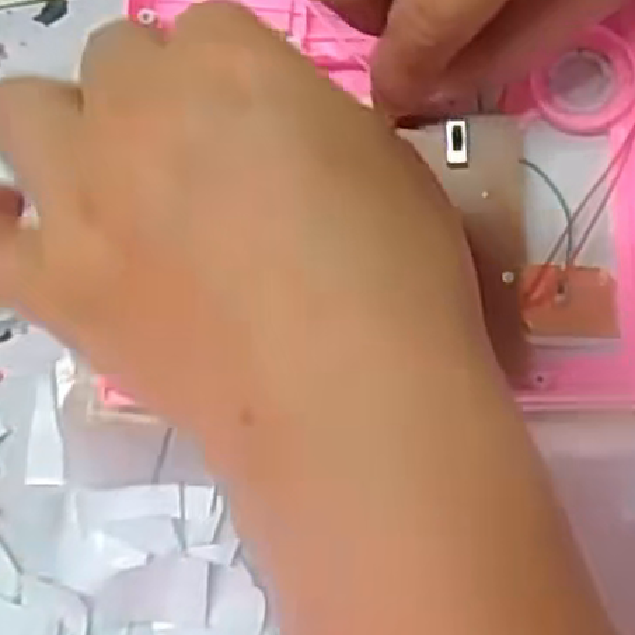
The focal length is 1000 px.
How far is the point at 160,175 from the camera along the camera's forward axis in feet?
0.67

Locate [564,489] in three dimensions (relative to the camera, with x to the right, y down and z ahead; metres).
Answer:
(0.074, 0.050, 0.303)

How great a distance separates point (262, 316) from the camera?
0.626 ft

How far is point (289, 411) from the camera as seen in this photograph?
0.19 meters

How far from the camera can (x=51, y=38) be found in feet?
1.10

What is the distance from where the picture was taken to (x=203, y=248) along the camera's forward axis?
198 mm

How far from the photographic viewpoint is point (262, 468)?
190 mm

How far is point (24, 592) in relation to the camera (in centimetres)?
32.1

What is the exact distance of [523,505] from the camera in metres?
0.18

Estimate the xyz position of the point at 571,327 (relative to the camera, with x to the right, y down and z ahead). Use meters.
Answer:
(0.071, 0.003, 0.279)

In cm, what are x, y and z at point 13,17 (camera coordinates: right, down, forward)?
(-10.1, -10.0, 33.5)

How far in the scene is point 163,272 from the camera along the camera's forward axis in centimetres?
20.3
